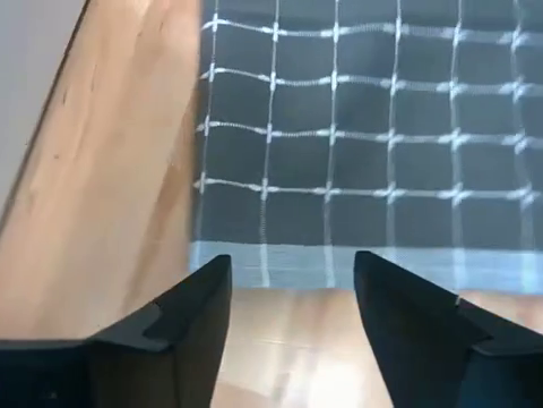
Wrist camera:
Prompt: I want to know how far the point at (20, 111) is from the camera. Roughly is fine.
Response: Roughly 0.20 m from the viewpoint.

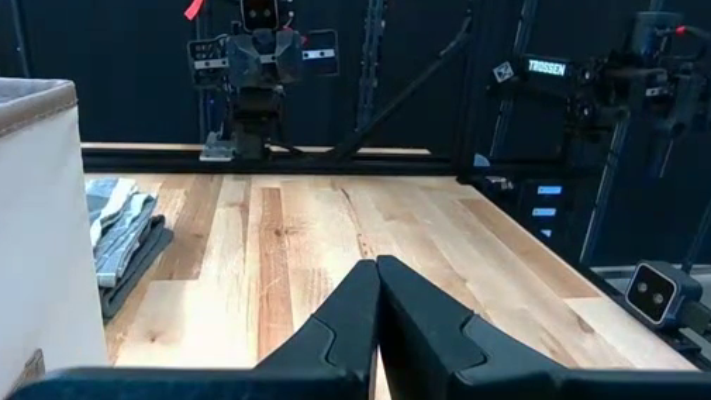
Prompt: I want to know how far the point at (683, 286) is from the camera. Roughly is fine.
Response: Roughly 0.39 m from the viewpoint.

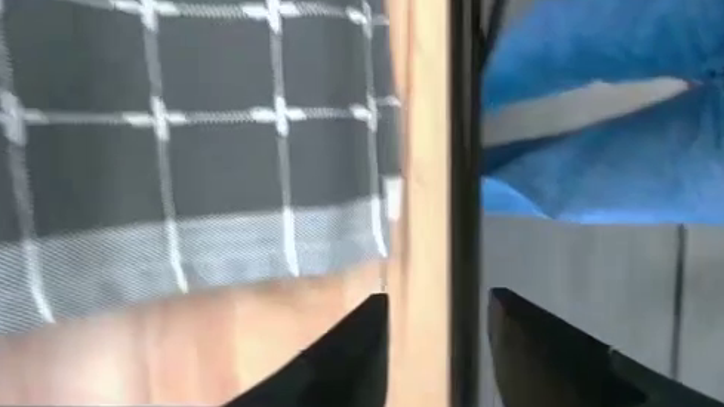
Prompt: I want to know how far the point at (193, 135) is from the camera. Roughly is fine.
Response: Roughly 0.16 m from the viewpoint.

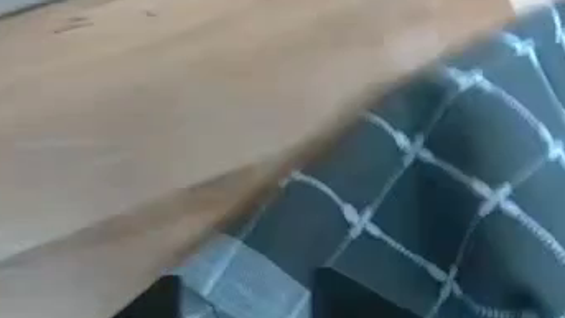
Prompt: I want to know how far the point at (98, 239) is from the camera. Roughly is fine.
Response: Roughly 0.17 m from the viewpoint.

